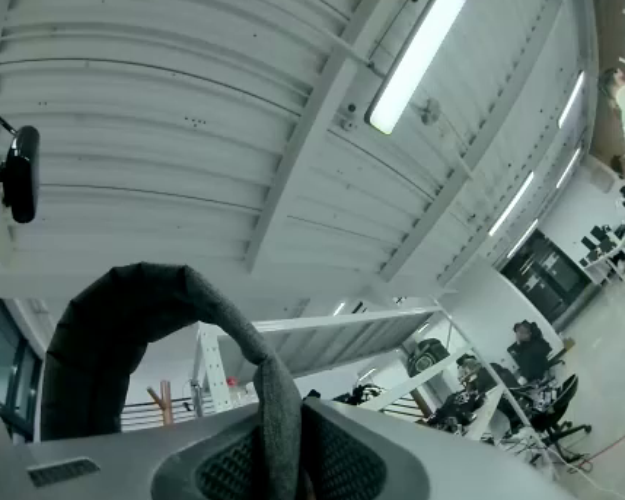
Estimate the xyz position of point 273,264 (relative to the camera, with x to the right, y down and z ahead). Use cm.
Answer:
(-37.5, 13.5, 206.7)

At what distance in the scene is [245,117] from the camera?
1.221 m

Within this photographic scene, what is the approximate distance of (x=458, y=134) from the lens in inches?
79.63

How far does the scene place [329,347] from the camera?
123.7 centimetres

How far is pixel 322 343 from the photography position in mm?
1149

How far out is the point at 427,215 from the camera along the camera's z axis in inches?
102.22

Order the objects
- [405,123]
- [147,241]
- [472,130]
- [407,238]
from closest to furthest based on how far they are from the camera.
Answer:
1. [147,241]
2. [405,123]
3. [472,130]
4. [407,238]

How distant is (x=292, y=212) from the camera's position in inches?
70.57

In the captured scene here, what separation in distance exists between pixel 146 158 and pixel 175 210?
1.272ft

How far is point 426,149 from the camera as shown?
1.985 m

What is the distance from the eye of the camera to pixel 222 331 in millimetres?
683

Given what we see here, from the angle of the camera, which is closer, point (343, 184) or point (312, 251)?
point (343, 184)

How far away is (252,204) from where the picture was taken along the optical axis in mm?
1595

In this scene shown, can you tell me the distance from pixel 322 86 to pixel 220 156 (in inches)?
29.45

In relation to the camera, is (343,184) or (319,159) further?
(343,184)

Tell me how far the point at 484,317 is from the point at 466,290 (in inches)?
26.17

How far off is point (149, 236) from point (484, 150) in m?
3.303

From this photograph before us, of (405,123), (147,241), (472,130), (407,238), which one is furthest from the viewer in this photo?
(407,238)

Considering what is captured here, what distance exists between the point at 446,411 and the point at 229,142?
7.362 feet

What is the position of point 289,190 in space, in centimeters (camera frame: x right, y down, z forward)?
(-15.2, -40.0, 145.7)

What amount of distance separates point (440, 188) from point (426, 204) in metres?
0.277

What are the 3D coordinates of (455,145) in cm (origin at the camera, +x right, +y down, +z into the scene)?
(152.4, -116.5, 209.9)
